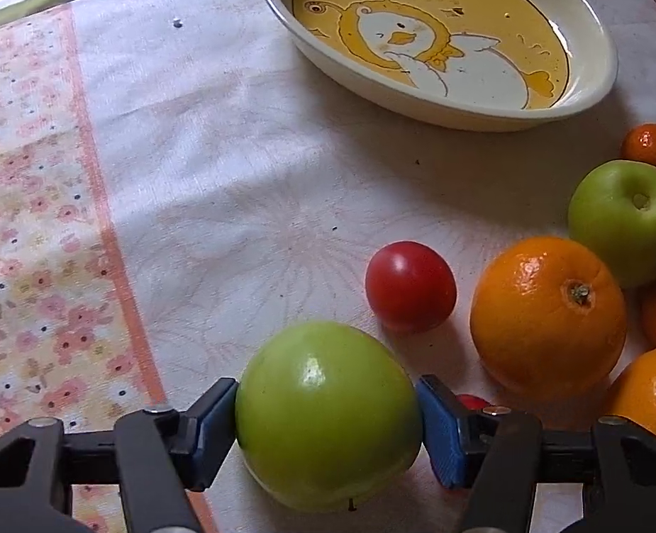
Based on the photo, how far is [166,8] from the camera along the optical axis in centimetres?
26.0

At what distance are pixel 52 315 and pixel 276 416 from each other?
0.106 m

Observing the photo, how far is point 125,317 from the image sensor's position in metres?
0.181

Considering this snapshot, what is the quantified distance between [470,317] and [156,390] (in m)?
0.111

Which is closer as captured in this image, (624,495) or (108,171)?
(624,495)

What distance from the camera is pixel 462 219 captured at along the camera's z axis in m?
0.219

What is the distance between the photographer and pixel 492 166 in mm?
235

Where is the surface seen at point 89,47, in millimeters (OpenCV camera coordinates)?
(-125, -115, 241)

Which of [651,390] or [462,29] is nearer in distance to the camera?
[651,390]

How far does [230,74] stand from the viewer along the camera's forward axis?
0.241 metres

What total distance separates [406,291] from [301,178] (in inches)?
2.84

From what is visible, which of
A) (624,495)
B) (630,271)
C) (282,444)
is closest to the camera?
(624,495)

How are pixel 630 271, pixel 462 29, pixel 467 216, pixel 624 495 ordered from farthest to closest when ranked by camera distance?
1. pixel 462 29
2. pixel 467 216
3. pixel 630 271
4. pixel 624 495

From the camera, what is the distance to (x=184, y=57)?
0.798 ft

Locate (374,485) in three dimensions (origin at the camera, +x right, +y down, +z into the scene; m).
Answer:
(0.012, 0.055, 0.125)

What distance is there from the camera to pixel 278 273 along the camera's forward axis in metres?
0.197

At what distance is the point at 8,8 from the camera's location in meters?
0.513

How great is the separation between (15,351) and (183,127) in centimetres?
11.9

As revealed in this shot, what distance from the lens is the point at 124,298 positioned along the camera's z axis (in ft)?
0.605

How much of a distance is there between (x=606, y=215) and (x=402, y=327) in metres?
0.093

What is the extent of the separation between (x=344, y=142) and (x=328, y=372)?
0.130 m

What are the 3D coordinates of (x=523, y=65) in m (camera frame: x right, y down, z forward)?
(0.109, -0.112, 0.265)

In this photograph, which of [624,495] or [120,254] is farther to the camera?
[120,254]
